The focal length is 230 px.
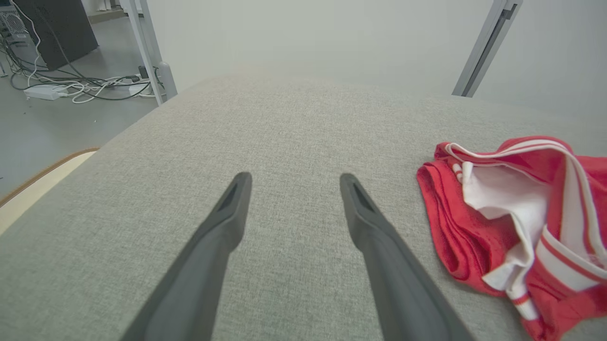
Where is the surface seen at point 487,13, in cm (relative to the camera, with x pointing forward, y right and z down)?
(55.8, 46.0, -37.8)

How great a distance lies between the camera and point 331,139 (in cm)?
26.6

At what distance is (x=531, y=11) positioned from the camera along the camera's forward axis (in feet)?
1.76

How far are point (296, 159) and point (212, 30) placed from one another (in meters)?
0.70

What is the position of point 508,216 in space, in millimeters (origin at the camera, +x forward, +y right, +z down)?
(162, 147, 37)

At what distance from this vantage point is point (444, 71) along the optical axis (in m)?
0.66

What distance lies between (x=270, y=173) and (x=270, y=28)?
24.75 inches

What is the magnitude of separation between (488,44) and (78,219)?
89.1cm

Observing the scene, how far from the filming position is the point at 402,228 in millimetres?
180

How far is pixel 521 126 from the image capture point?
1.028ft

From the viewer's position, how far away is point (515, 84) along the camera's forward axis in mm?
643

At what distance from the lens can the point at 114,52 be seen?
1.69 meters

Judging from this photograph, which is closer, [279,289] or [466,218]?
[279,289]

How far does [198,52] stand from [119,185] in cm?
72.6

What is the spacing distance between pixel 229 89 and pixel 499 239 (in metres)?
0.39

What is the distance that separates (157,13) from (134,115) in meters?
0.58

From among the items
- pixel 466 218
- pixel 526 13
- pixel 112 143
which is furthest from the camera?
pixel 526 13

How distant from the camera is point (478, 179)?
0.19m

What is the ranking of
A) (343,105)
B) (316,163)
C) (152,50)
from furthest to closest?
(152,50) → (343,105) → (316,163)

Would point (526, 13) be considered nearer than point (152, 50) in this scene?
Yes

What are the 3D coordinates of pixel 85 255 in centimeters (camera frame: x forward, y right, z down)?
(16.3, -15.9, 6.6)

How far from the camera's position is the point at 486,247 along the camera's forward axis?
14.9 cm

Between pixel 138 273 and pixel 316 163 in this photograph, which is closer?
pixel 138 273
